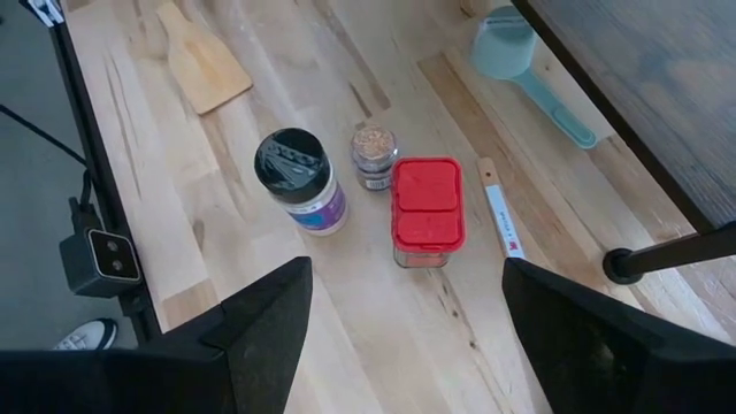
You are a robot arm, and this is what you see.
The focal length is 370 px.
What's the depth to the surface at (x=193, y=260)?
33.1 centimeters, roughly.
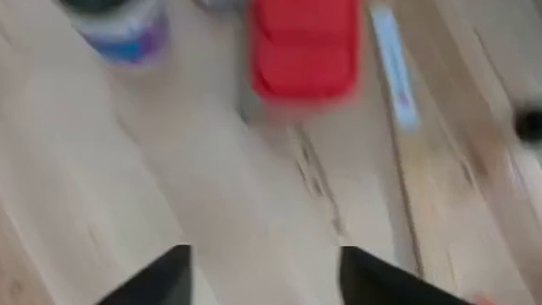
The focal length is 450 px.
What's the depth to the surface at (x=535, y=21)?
30.8 centimeters, roughly.
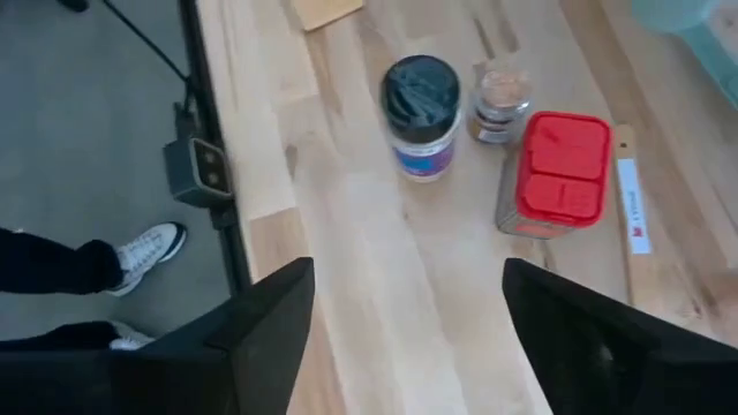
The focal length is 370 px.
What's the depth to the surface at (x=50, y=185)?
126.6 centimeters, roughly.
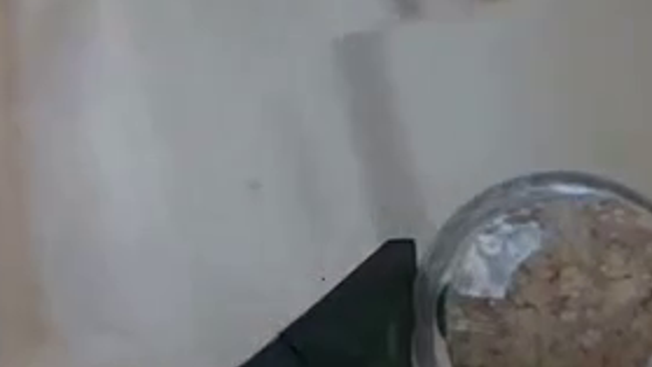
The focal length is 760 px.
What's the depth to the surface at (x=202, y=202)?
15.9 centimeters, roughly.
